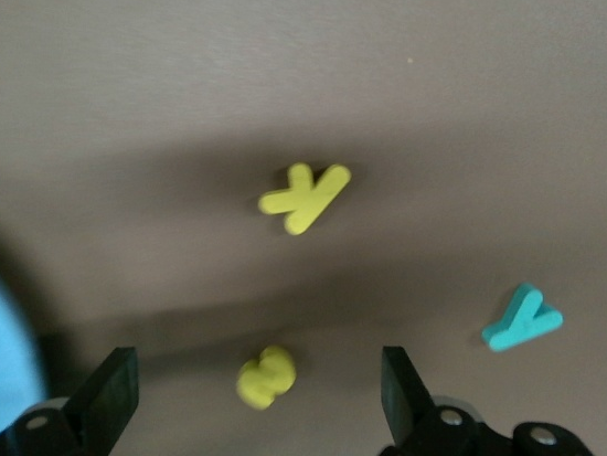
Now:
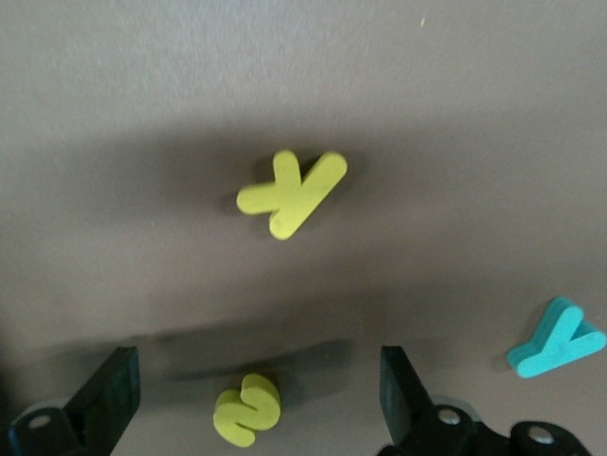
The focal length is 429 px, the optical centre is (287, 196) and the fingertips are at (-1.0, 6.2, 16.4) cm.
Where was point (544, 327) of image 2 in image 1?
[512, 308]
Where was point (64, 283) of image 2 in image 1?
[119, 268]
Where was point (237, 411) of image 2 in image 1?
[256, 378]
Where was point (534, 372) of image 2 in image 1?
[504, 346]
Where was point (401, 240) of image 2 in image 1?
[394, 235]
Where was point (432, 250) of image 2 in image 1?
[420, 243]
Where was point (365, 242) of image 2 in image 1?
[365, 237]
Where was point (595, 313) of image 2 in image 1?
[553, 295]
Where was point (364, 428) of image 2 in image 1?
[366, 395]
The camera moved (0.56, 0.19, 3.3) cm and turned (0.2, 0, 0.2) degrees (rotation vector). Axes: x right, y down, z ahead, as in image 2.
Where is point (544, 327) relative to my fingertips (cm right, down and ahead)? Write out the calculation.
Same point in image 1: (512, 308)
Lens distortion: small
With the camera's turn undone = (512, 308) rotated by (-0.2, 0, -0.2) degrees = (513, 309)
Shift in x = 513 − 544 = -31 px
Pixels from centre = 513 − 287 = 226 px
Depth = (focal length × move right − pixels from centre × move ahead) ÷ shift = (429 × 0.56 − 226 × 3.3) ÷ (-31) = (240.24 − 745.8) ÷ (-31) = -505.56 ÷ (-31) = 16.3 cm
Right of the camera = (x − centre x) × depth ÷ focal length = (544 − 287) × 16.3 ÷ 429 = 9.8 cm
Down from the camera = (y − centre y) × depth ÷ focal length = (327 − 196) × 16.3 ÷ 429 = 5.0 cm
Offset = (right, down, depth) − fingertips = (9.8, 5.0, 16.3) − (-1.0, 6.2, 16.4) = (10.8, -1.2, -0.1) cm
Would the fingertips close on that exact spot? no
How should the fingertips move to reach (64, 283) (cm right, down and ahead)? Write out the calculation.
Same point in image 1: (119, 268)
Lens distortion: small
With the camera's turn undone = (119, 268) rotated by (-0.2, 0, -0.2) degrees = (119, 270)
Shift in x = 119 − 64 = 55 px
Pixels from centre = 119 − 287 = -168 px
Depth = (focal length × move right − pixels from centre × move ahead) ÷ shift = (429 × 0.56 − (-168) × 3.3) ÷ 55 = (240.24 − (-554.4)) ÷ 55 = 794.64 ÷ 55 = 14.4 cm
Right of the camera = (x − centre x) × depth ÷ focal length = (64 − 287) × 14.4 ÷ 429 = -7.5 cm
Down from the camera = (y − centre y) × depth ÷ focal length = (283 − 196) × 14.4 ÷ 429 = 2.9 cm
Offset = (right, down, depth) − fingertips = (-7.5, 2.9, 14.4) − (-1.0, 6.2, 16.4) = (-6.5, -3.3, -2.0) cm
Would the fingertips close on that exact spot? no
